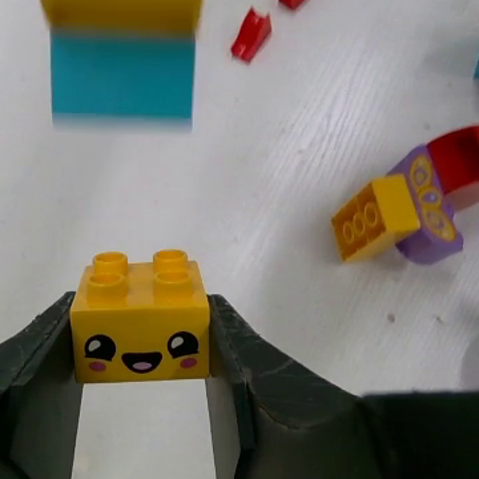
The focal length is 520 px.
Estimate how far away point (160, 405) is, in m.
0.354
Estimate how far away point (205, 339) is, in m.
0.123
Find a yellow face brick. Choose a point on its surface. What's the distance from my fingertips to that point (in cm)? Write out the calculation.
Where the fingertips would meet: at (143, 305), depth ≈ 14.9 cm
Yellow face brick: at (140, 314), depth ≈ 11.9 cm
Forward = object depth − fingertip depth = 11.9 − 14.9 = -3.0 cm
Right of the fingertips ≈ 0.1 cm
Down from the fingertips ≈ -0.1 cm
Straight-line distance = √(forward² + right² + down²) = √((-3.0)² + 0.1² + (-0.1)²) = 3.0 cm
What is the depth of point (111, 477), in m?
0.353
